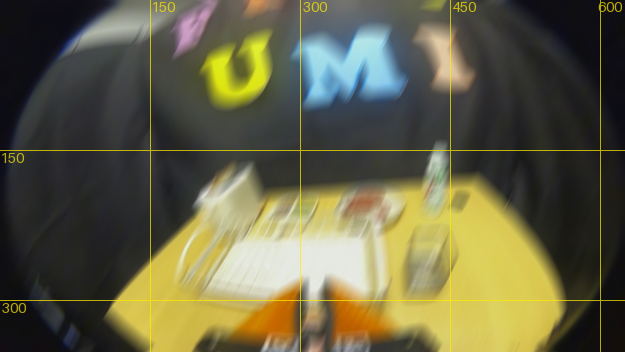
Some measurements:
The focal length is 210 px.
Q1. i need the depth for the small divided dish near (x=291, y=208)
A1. 27.5 inches

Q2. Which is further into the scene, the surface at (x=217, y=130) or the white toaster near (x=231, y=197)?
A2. the surface at (x=217, y=130)

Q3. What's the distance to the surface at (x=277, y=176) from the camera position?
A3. 33.6 inches

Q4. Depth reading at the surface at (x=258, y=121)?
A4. 30.5 inches

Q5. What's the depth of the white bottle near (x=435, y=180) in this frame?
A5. 19.4 inches

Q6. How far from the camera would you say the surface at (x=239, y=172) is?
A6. 28.4 inches

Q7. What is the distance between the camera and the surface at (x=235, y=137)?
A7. 32.1 inches

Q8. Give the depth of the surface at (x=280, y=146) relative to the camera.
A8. 31.5 inches

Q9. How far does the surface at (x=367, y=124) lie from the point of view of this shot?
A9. 27.9 inches

